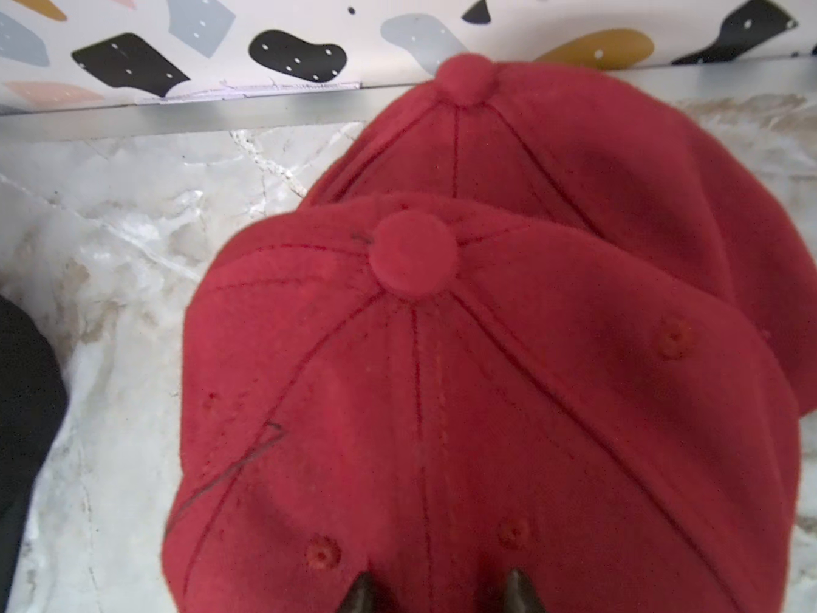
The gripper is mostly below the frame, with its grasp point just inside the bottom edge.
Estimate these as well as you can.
> sideways and vertical correction to aim the gripper at the red cap seen at (548, 141)?
right: 26 mm, up: 88 mm
> Along the gripper's axis, how far is the red cap seen at (548, 141) ahead of the jaws?
52 mm
